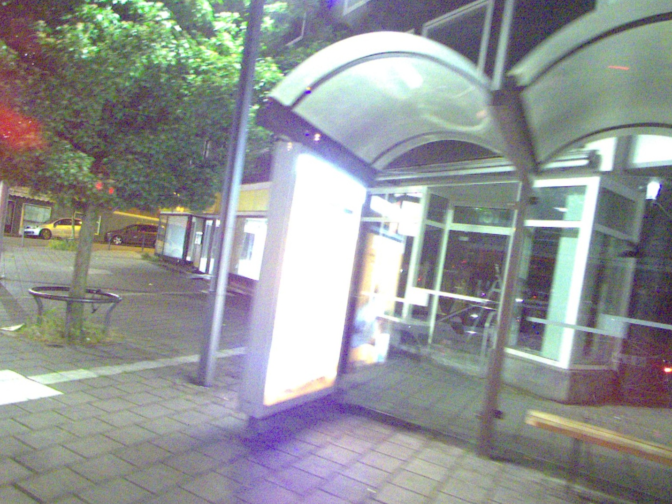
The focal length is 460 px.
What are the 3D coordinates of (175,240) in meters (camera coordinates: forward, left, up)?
(22.35, 7.93, 0.55)

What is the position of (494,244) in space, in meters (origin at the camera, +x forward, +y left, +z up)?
(14.56, -4.79, 0.21)

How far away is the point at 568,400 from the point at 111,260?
18.6 meters

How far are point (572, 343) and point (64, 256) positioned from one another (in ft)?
62.5

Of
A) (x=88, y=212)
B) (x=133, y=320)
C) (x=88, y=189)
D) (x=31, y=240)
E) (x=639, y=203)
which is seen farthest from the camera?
(x=31, y=240)

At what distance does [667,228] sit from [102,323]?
28.3 feet

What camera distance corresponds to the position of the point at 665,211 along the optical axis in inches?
277

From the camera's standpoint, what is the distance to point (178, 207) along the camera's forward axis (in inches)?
249

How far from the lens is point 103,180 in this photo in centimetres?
565

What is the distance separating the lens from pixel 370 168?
15.3 feet

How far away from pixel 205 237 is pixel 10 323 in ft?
41.6

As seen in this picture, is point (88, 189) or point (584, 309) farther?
point (584, 309)

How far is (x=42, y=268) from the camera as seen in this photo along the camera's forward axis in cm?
1368

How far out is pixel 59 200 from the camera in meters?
5.56

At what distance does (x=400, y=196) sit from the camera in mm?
9853

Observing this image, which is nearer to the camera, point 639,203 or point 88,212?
point 88,212

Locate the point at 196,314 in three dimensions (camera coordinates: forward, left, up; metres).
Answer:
(9.45, 2.92, -1.25)

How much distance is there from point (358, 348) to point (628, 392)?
470 cm

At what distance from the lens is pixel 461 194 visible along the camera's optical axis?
9.22m

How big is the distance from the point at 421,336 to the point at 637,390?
3470 mm

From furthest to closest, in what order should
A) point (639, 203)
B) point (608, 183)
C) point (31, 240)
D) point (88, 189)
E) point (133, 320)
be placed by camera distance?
1. point (31, 240)
2. point (133, 320)
3. point (639, 203)
4. point (608, 183)
5. point (88, 189)

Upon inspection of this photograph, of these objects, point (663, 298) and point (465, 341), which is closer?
point (663, 298)

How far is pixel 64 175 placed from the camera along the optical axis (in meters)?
5.03
